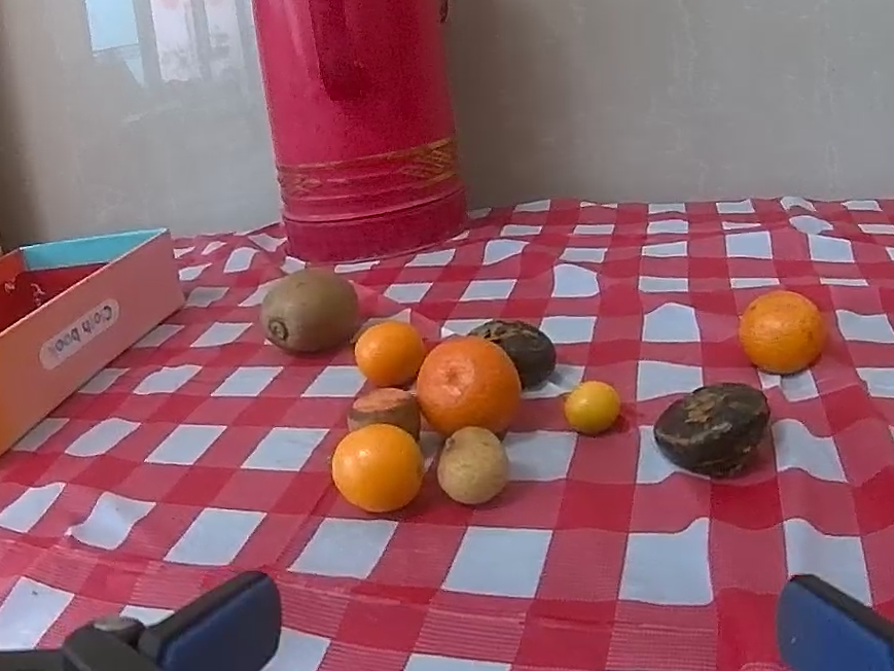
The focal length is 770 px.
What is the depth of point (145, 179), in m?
0.712
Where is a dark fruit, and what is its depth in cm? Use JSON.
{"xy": [710, 433], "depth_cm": 26.2}
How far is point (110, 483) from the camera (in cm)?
30.7
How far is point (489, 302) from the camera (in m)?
0.451
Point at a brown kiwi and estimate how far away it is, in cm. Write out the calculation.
Location: (307, 310)
Edge pixels: (260, 324), (358, 300)
Span in pixels = √((358 - 260)² + (324 - 300)²) = 101 px
Real span ≈ 5.5 cm
Distance from the camera = focal length × real span / span in pixels = 770 × 5.5 / 101 = 41.9 cm
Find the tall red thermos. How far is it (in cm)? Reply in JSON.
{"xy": [358, 30], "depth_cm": 47.3}
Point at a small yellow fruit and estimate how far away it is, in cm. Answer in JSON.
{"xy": [592, 408], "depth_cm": 30.3}
